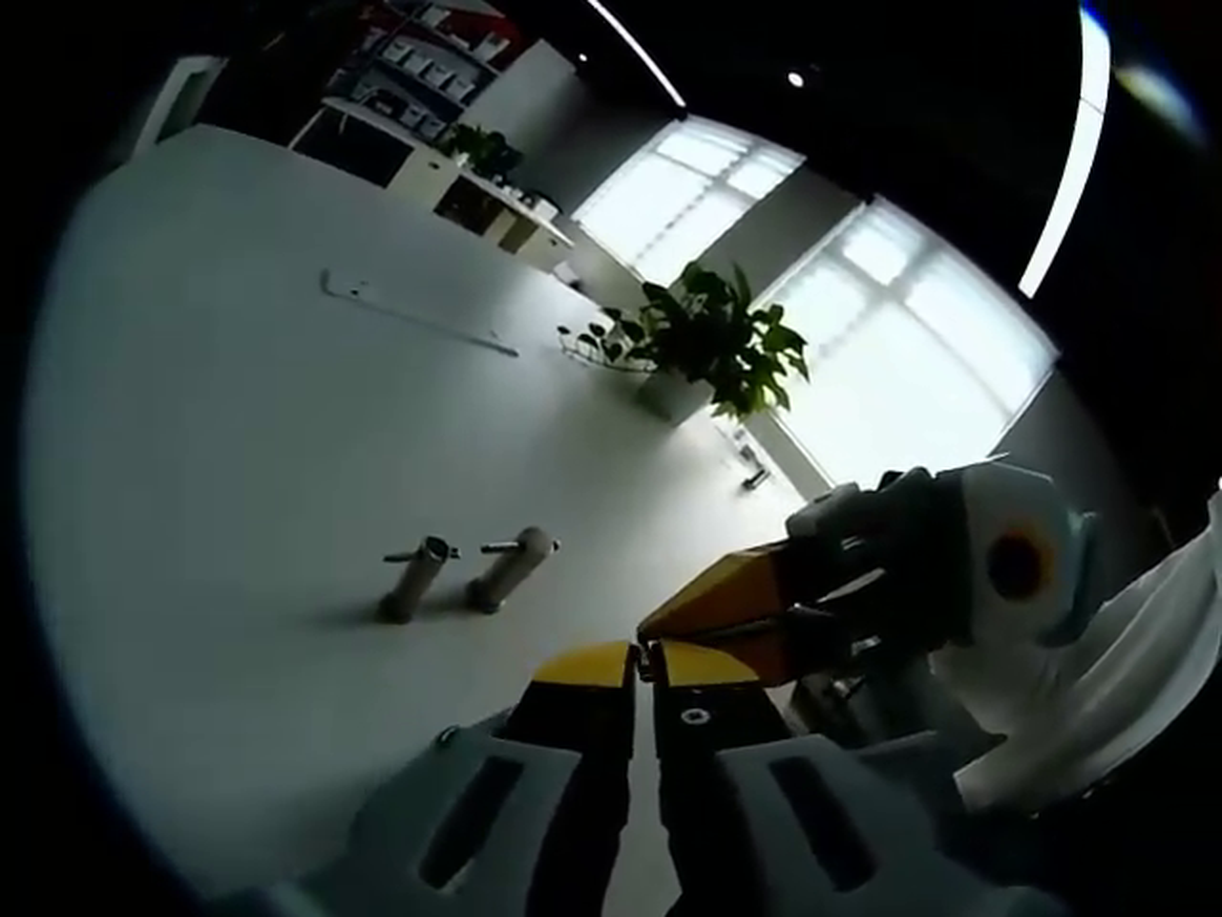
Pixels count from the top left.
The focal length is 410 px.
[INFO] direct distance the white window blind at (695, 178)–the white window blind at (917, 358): 2481 mm.
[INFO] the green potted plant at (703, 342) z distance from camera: 785 mm.
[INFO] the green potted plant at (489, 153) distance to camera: 2328 mm.
